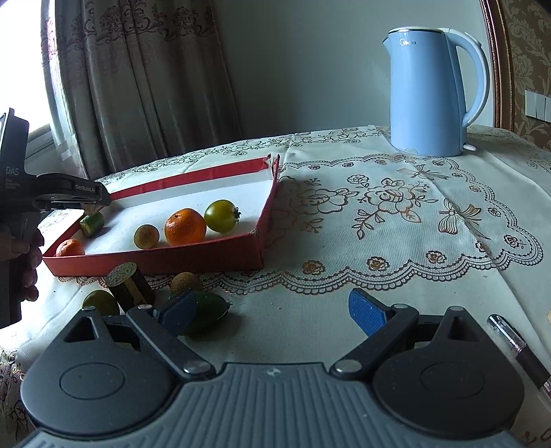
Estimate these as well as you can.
(1) i need the depth for the surface at (234, 403)
[inches]
Solution: 1.8
(2) I wonder if the surface at (416, 199) is further away from the camera than the surface at (111, 263).
Solution: Yes.
(3) Which has the larger distance to the camera, the surface at (458, 177) or the surface at (310, 44)?
Solution: surface at (310, 44)
(4) For the surface at (83, 218) and the surface at (272, 348), whose distance to the camera is larger?
Solution: surface at (83, 218)
(5) Can you measure the surface at (458, 177) to the surface at (272, 348)? [inches]
Solution: 12.9
(6) If you stretched a string from the surface at (234, 403) straight to the surface at (83, 218), how long would it be? [inches]
Solution: 16.1
(7) How far are the surface at (111, 263) and the surface at (416, 199) from each other? [inches]
Solution: 13.1
